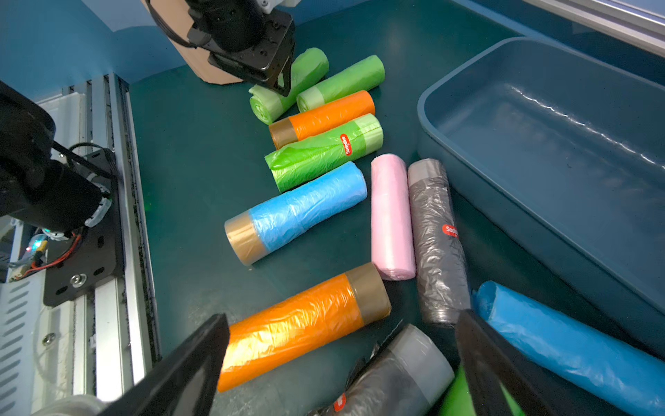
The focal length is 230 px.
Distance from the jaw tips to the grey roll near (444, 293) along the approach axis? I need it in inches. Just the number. 3.2
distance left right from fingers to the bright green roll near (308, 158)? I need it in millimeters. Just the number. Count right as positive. -34
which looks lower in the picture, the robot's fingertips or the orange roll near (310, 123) The robot's fingertips
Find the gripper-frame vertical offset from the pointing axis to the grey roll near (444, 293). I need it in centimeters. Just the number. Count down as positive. +6.6
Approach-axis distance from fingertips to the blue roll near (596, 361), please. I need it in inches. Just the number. 1.7
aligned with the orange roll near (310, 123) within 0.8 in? No
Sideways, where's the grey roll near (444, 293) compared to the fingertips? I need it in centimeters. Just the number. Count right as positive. +8.9
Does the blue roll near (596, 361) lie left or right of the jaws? right
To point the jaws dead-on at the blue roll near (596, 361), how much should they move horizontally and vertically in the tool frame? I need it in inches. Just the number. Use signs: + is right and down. (+7.4, +3.4)
